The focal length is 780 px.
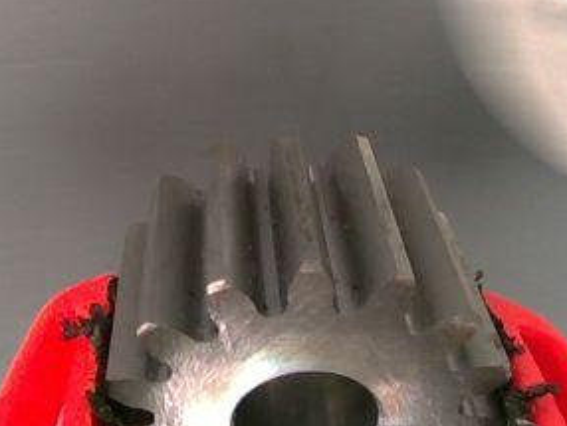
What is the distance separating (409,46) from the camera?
0.483 ft

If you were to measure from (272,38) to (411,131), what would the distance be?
1.39 inches

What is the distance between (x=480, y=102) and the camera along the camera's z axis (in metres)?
0.156

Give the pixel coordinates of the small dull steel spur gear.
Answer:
[300,383]

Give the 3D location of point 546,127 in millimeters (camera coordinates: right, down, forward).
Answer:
(53, -18, 160)

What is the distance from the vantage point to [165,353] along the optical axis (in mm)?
77

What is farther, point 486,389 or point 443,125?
point 443,125

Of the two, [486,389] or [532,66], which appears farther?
[532,66]

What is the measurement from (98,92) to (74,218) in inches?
1.16

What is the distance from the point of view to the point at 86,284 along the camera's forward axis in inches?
3.45

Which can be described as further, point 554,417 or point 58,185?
point 58,185

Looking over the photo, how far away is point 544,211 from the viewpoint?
0.574 ft

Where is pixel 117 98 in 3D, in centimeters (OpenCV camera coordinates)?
(-3.2, -2.2, 14.5)

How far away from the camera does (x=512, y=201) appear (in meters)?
0.172

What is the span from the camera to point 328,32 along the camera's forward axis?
14.4cm

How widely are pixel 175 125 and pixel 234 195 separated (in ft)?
0.231

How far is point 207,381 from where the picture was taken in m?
0.079
